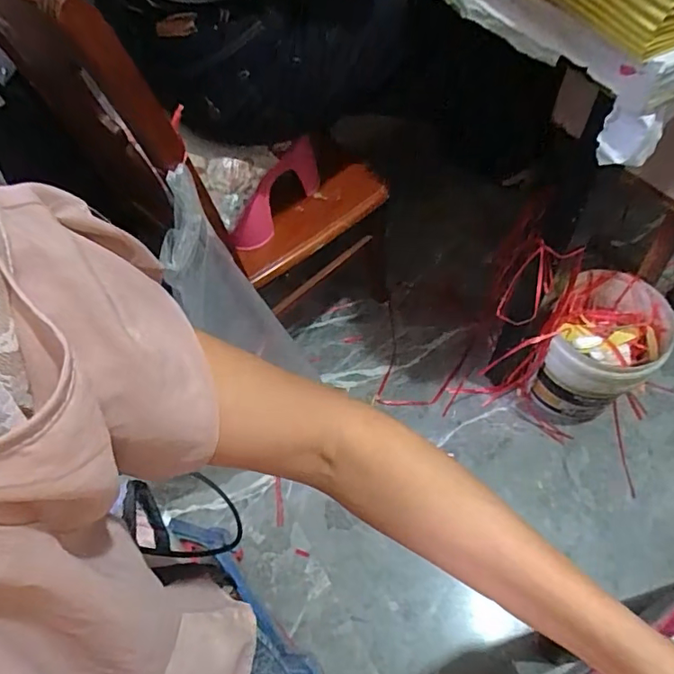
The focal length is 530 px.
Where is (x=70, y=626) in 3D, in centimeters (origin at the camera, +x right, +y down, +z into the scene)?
(-12.0, 13.0, 23.2)

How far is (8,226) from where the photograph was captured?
0.570 feet

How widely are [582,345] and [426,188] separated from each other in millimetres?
556

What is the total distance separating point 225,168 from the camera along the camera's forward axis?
0.859 metres

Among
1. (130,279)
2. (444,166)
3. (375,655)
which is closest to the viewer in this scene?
(130,279)

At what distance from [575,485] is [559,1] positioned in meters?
0.919

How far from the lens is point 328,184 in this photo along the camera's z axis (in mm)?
1016

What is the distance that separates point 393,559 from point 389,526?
841 mm

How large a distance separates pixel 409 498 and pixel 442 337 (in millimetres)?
1052

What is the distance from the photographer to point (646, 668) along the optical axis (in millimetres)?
241

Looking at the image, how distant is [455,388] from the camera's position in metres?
1.269

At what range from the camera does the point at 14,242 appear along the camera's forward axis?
0.568 ft

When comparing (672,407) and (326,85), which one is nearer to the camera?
(326,85)

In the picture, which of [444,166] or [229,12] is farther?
[444,166]

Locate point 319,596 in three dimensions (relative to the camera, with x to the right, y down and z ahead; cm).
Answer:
(-3.6, 53.2, 105.5)

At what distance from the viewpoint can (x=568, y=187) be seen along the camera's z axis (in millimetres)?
1123

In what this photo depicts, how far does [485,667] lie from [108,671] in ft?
3.025

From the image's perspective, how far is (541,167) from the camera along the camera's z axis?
1.128 meters

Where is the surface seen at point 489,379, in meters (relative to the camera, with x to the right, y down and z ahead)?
(0.362, 0.102, 1.241)

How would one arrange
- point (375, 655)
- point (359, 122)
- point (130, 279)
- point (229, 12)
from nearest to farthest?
point (130, 279)
point (229, 12)
point (375, 655)
point (359, 122)

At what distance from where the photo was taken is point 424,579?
105.0 centimetres

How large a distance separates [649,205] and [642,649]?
140.4 cm

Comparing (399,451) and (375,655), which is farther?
(375,655)
